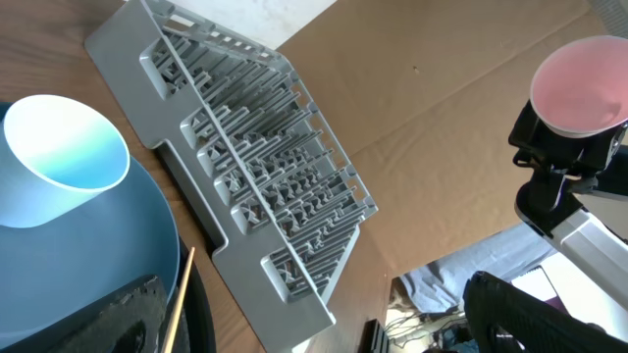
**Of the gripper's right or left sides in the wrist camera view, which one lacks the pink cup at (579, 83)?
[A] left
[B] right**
[A]

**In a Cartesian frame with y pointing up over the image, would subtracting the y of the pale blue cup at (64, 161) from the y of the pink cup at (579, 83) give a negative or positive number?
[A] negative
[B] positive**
[B]

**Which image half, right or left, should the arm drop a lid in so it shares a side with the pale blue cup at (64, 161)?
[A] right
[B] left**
[B]

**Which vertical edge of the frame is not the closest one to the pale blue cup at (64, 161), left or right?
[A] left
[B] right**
[B]

